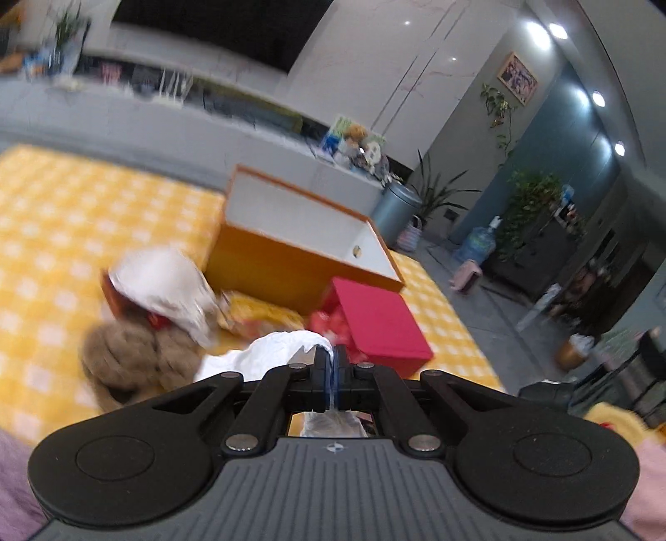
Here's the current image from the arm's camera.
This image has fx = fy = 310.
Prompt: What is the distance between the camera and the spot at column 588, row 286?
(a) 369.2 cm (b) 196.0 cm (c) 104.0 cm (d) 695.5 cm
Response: a

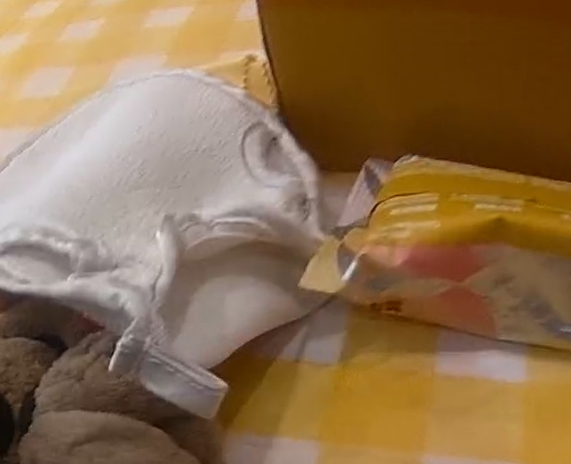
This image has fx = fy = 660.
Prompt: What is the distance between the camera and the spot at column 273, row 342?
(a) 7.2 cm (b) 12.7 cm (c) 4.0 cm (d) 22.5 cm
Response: d

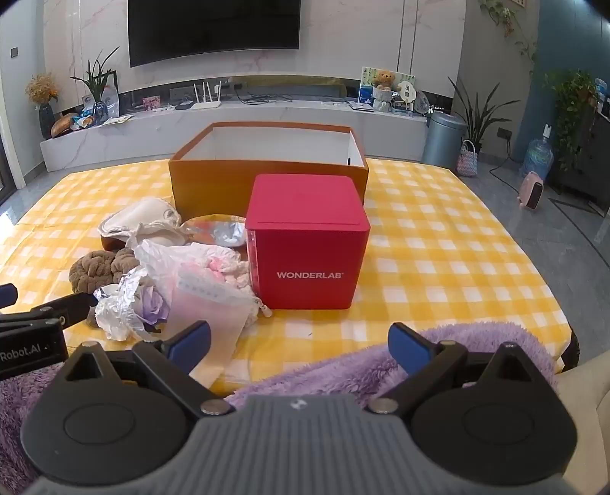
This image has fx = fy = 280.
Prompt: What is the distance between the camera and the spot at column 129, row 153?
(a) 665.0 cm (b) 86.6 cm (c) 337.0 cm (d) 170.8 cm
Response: d

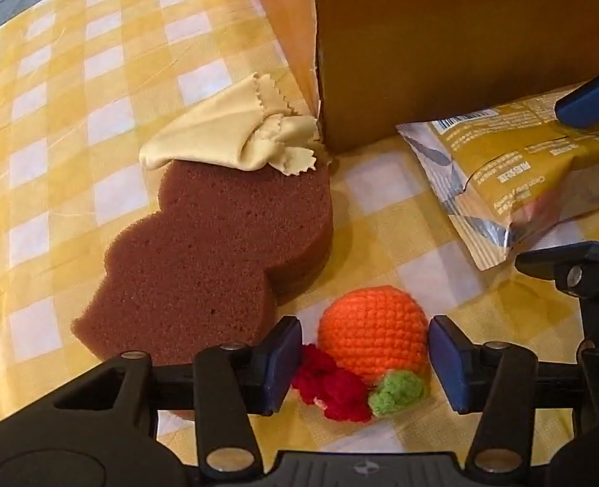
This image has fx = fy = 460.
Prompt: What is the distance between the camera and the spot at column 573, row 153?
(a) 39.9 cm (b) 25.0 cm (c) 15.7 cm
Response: c

